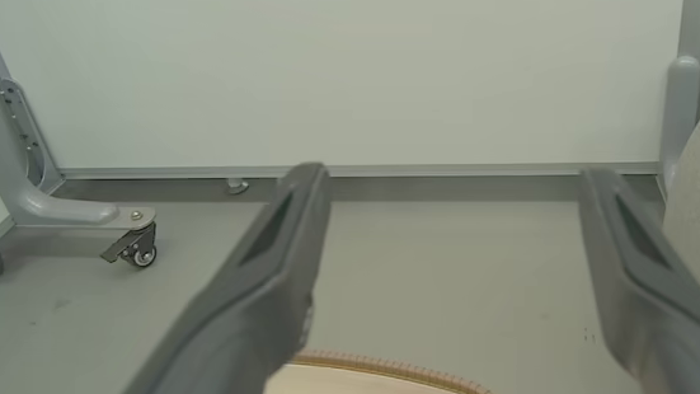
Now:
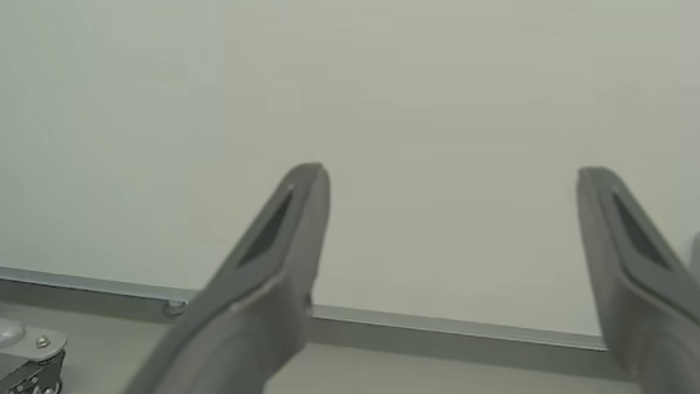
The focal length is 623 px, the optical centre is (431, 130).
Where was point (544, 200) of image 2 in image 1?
[542, 49]
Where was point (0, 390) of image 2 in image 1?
[109, 256]
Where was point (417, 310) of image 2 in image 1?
[443, 158]
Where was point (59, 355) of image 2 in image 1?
[151, 225]
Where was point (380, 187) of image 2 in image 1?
[403, 55]
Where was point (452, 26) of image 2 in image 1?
out of view
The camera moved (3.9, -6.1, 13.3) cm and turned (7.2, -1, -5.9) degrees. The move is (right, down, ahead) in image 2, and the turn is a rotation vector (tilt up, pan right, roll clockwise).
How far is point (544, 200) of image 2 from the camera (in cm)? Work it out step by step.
In image 1: (542, 49)
Lens distortion: small
With the camera's turn undone = (542, 49) rotated by (-7.2, 1, 5.9) degrees = (556, 140)
Shift in y = 140 - 200 = -60 px
Pixels from centre = 140 - 130 = 10 px
Depth = (focal length * move down - pixels from centre * move ahead) / shift = (623 * (-6.1) - 10 * 13.3) / (-60) = (-3800.3 - 133) / (-60) = -3933.3 / (-60) = 65.6 cm
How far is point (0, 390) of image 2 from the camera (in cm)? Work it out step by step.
In image 1: (109, 256)
Lens distortion: too large to triangulate
Estimated depth ≈ 68.0 cm
